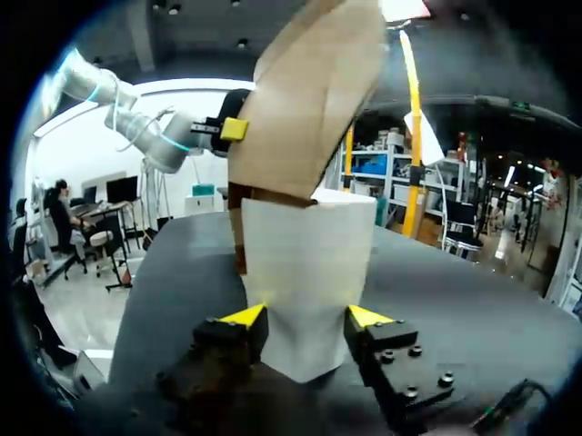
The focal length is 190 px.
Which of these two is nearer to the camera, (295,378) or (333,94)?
(333,94)

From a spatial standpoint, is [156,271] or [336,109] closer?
[336,109]

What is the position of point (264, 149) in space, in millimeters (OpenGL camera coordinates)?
(-27, 58, -120)

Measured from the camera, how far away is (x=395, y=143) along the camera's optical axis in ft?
7.917

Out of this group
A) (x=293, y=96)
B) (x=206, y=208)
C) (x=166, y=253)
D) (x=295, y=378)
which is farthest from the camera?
(x=206, y=208)

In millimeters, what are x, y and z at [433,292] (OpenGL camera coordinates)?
(208, -96, -245)

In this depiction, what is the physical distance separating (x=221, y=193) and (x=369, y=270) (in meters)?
1.869

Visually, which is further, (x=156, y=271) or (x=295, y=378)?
(x=156, y=271)

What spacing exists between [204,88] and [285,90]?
348.3 cm

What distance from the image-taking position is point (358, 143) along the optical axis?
344.2cm

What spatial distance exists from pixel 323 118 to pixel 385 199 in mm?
2899

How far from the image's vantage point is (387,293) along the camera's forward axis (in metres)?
0.249

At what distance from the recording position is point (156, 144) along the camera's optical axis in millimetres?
323

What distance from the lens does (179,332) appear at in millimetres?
145

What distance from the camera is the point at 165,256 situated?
0.300 m

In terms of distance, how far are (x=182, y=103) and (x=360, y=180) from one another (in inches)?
135.58

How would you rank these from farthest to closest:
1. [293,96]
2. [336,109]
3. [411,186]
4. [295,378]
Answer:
1. [411,186]
2. [295,378]
3. [293,96]
4. [336,109]

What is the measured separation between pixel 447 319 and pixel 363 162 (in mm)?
3708

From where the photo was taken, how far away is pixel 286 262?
95 mm

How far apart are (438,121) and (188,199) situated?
4064 millimetres

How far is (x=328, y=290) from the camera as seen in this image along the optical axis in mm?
95

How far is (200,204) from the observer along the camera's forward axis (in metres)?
2.441

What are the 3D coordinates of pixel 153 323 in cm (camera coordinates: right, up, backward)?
(-16.8, -10.1, -14.4)
